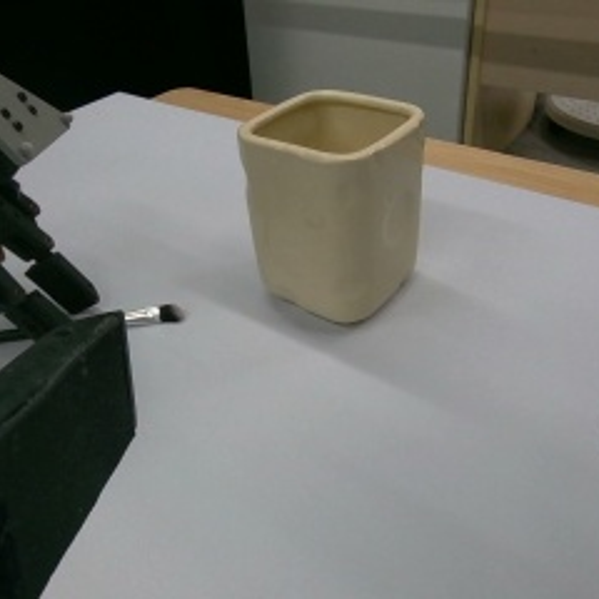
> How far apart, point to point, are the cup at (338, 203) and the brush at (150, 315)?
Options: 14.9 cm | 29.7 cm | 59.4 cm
14.9 cm
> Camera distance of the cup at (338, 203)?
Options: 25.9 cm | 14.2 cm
25.9 cm
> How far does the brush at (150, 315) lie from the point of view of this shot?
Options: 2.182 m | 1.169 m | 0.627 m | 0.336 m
0.336 m
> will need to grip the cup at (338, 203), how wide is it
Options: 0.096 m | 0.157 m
0.096 m
